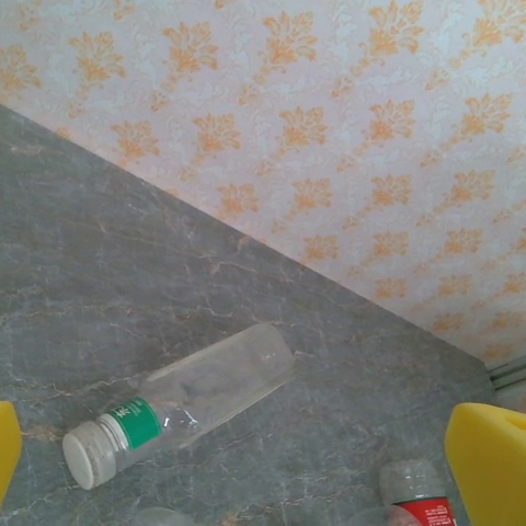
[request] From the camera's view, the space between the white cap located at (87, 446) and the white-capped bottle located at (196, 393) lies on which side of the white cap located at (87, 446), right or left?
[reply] Right.
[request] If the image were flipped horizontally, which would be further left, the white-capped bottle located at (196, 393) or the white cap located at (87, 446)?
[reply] The white-capped bottle.
